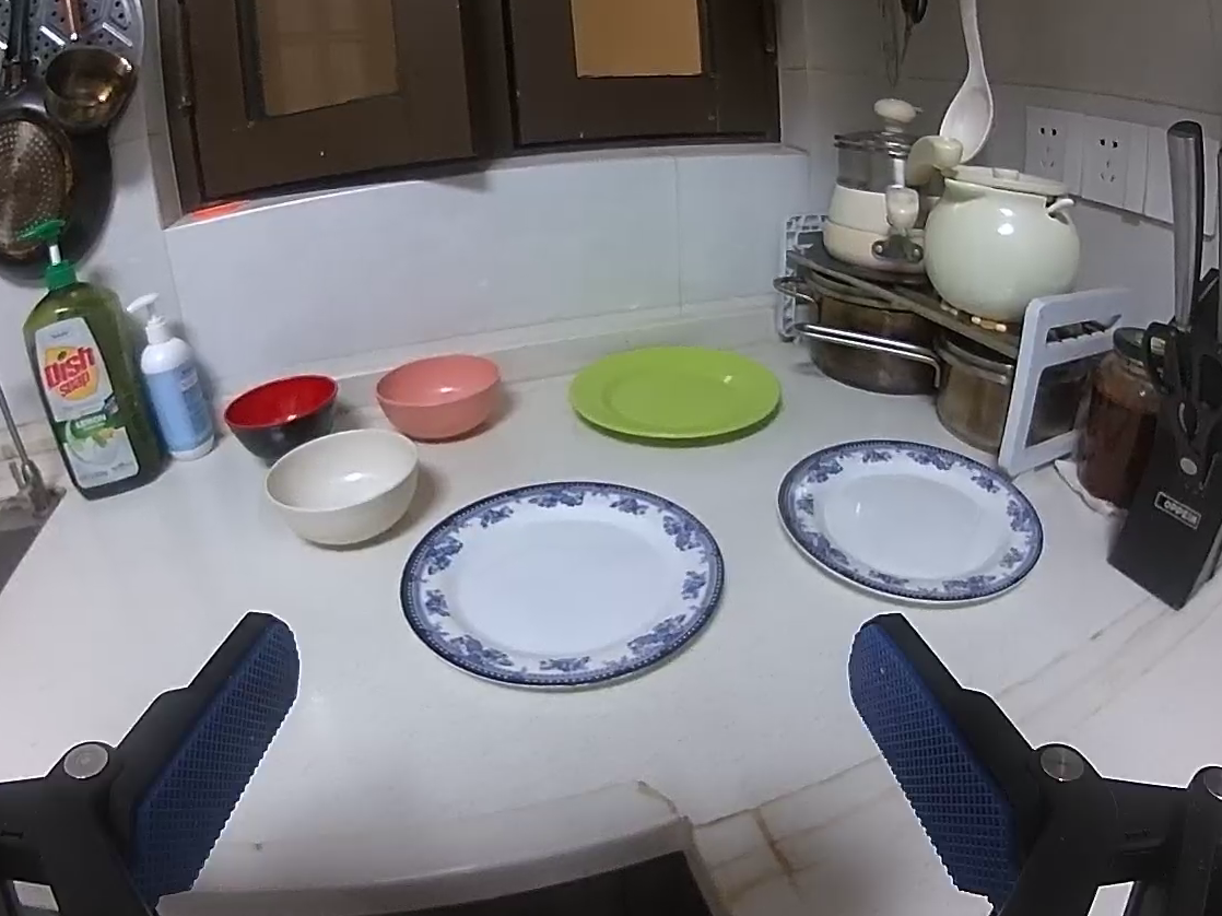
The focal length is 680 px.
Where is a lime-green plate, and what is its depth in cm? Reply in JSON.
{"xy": [658, 391], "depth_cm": 72.3}
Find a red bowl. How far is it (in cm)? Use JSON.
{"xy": [263, 431], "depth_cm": 58.1}
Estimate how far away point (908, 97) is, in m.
0.647
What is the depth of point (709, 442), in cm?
62.8
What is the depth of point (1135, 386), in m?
0.413
